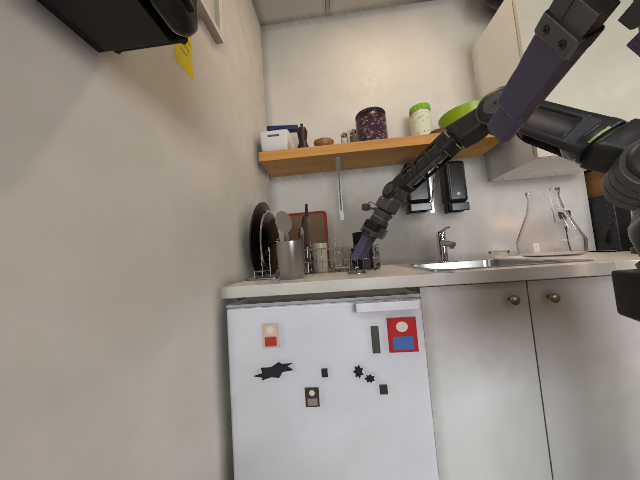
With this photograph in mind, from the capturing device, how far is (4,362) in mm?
260

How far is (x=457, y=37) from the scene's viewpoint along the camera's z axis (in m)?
1.370

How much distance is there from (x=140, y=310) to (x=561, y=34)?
0.611 meters

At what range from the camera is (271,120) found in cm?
142.7

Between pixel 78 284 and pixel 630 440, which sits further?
pixel 630 440

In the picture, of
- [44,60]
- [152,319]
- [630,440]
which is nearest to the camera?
[44,60]

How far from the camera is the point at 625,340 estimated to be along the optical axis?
25.90 inches

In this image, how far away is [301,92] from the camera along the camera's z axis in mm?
1424

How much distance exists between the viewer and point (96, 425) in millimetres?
349

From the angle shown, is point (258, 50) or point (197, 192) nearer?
point (197, 192)

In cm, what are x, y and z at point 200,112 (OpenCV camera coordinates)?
(-35.6, -37.9, 70.2)

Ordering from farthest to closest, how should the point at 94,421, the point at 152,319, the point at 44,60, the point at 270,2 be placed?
the point at 270,2 → the point at 152,319 → the point at 94,421 → the point at 44,60

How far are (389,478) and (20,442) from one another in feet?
2.518

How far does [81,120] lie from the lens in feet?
1.186

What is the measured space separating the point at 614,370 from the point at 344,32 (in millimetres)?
1914

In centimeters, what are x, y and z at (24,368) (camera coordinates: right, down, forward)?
(-34.6, 15.0, 27.6)

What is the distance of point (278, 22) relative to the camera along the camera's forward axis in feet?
4.787

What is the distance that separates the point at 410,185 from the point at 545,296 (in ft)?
1.645

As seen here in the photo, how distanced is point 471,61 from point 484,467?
1.849m

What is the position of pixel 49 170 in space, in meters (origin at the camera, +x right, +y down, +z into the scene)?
(-0.362, -0.093, 0.315)

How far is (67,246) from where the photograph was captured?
12.97 inches

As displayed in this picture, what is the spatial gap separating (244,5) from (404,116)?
3.301 ft

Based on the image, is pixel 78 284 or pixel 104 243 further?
pixel 104 243
